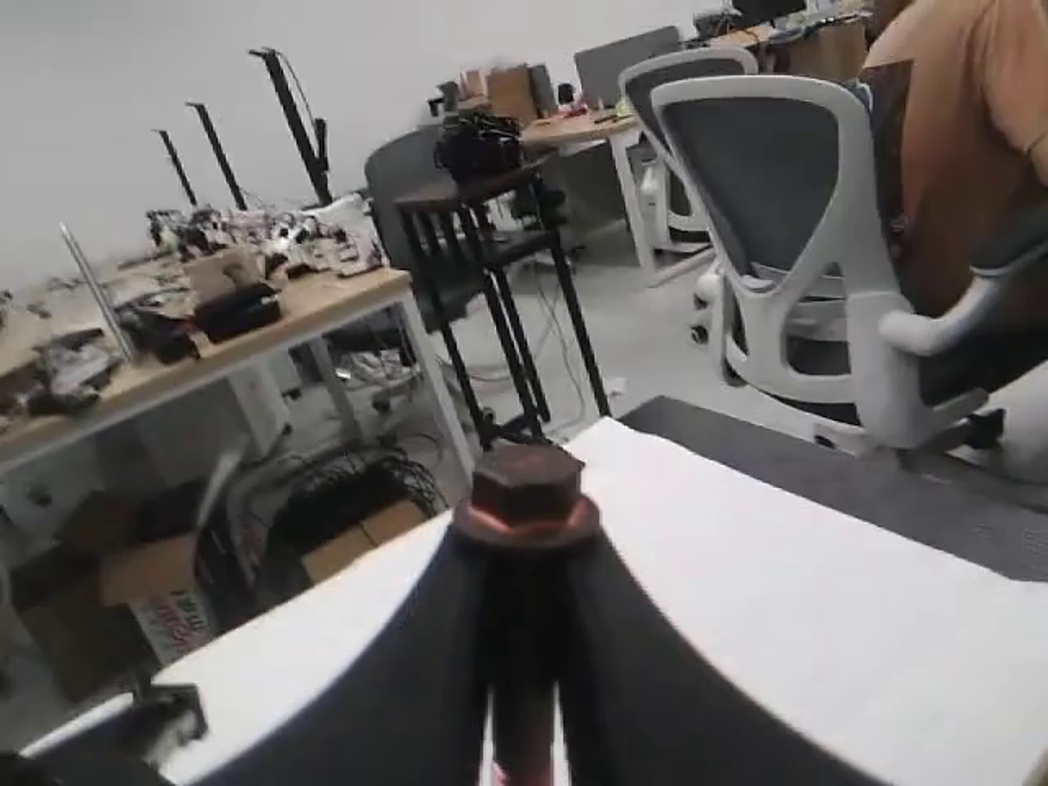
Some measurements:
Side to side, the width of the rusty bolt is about 1.4 cm.
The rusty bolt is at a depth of 10.4 cm.
